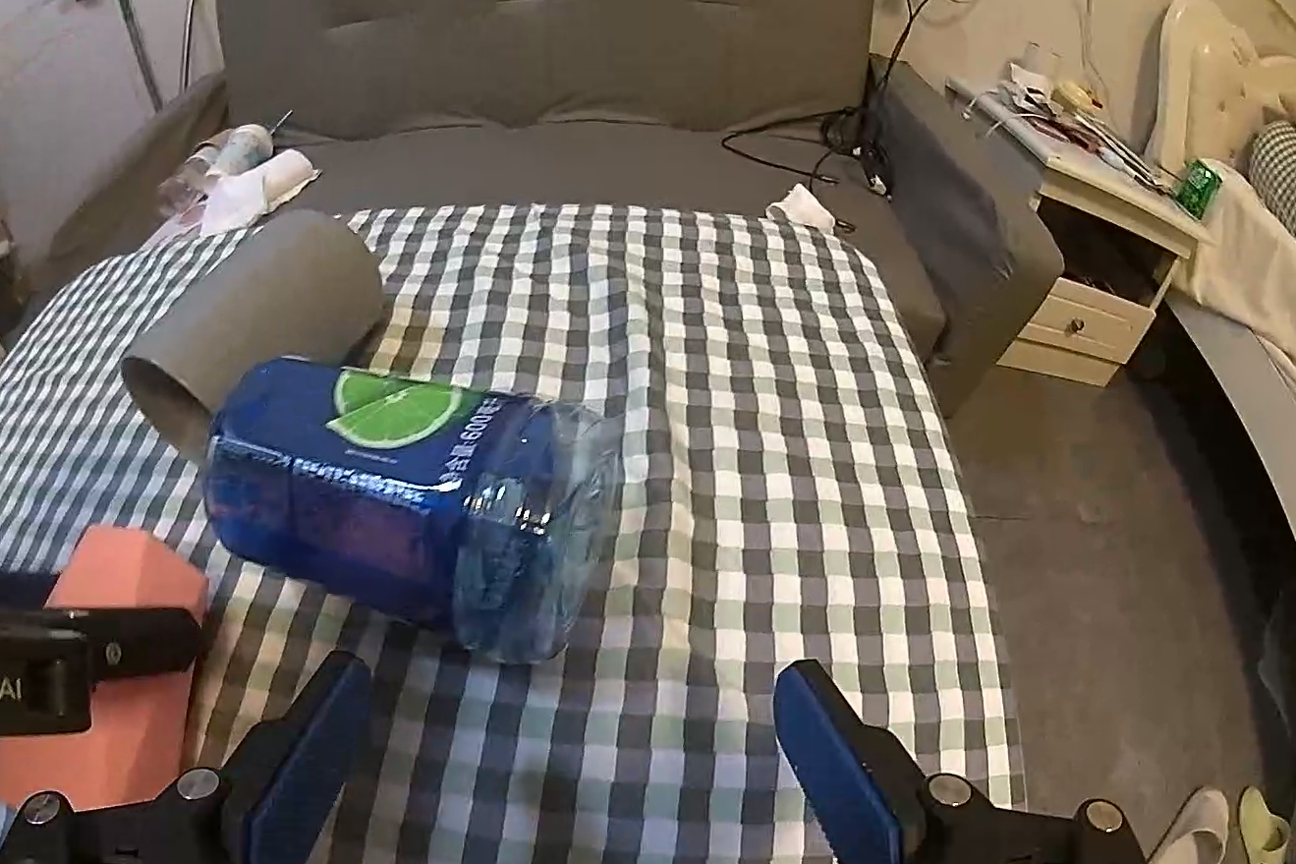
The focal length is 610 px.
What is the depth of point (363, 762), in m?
0.158
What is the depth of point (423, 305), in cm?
27.3
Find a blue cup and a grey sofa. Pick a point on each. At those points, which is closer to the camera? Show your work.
Blue cup: pixel (399, 498), depth ≈ 13.4 cm
Grey sofa: pixel (576, 56), depth ≈ 79.4 cm
Compare the depths: 13.4 < 79.4
Answer: blue cup
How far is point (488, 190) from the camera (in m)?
0.743
